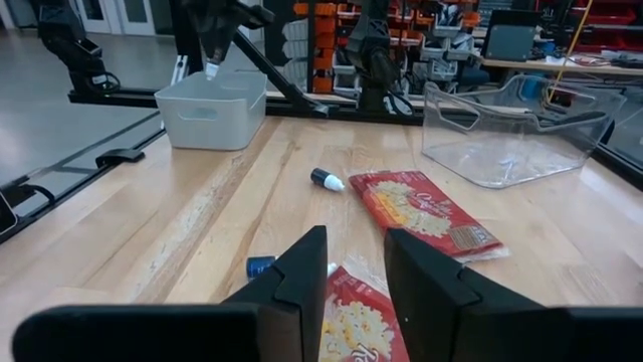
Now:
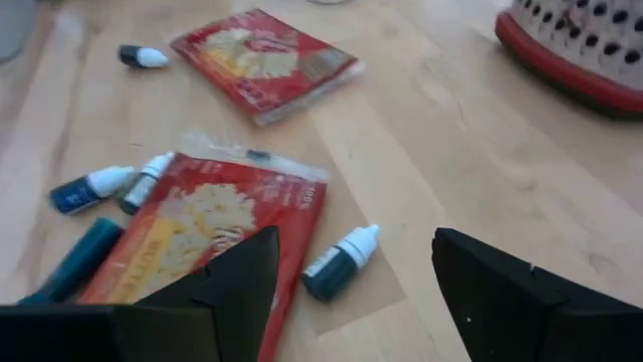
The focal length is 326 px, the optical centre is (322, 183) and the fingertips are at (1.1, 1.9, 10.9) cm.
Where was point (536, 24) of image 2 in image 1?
out of view
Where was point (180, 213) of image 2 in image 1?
[334, 318]
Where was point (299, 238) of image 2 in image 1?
out of view
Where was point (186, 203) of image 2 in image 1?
[340, 311]
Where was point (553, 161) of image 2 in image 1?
out of view
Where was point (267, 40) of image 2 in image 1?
[426, 201]
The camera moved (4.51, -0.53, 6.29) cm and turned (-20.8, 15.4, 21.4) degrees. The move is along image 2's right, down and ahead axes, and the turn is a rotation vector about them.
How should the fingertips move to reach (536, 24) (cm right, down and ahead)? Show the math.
Match in image 1: out of view, so can't triangulate
Estimated depth ≈ 24.2 cm
Right of the camera ≈ 16.1 cm
Down from the camera ≈ -11.9 cm
Offset = (right, down, depth) - fingertips = (16.1, -11.9, 24.2) - (1.1, 1.9, 10.9) = (15.0, -13.8, 13.3) cm
Between the fingers? no
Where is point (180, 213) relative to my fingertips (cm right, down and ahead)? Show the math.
Match in image 1: (334, 318)
Lens distortion: small
Corrected for the turn = (334, 318) rotated by (20.8, -15.4, -21.4) degrees = (273, 199)
Shift in x = 273 - 180 = 93 px
Pixels from centre = 273 - 322 = -49 px
Depth = (focal length * move right - pixels from centre * move ahead) / shift = (326 * 4.51 - (-49) * 6.29) / 93 = (1470.26 - (-308.21)) / 93 = 1778.47 / 93 = 19.1 cm
Right of the camera = (x - centre x) * depth / focal length = (180 - 322) * 19.1 / 326 = -8.3 cm
Down from the camera = (y - centre y) * depth / focal length = (213 - 183) * 19.1 / 326 = 1.8 cm
Offset = (right, down, depth) - fingertips = (-8.3, 1.8, 19.1) - (1.1, 1.9, 10.9) = (-9.4, -0.1, 8.2) cm
Between the fingers? no
